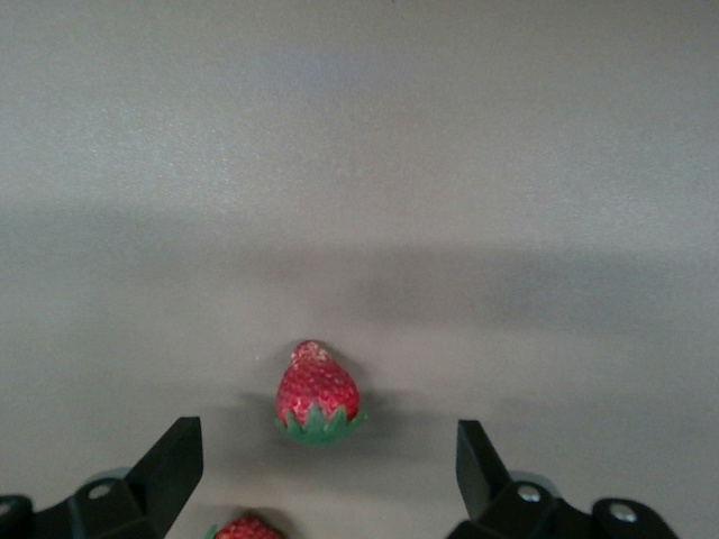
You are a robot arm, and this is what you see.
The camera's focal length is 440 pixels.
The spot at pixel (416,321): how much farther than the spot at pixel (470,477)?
Approx. 3.8 centimetres
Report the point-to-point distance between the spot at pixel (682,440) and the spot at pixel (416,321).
Approx. 11.8 centimetres
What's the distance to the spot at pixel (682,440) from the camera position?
Approx. 17.2 centimetres
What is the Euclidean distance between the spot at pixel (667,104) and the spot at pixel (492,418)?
Approx. 13.4 centimetres
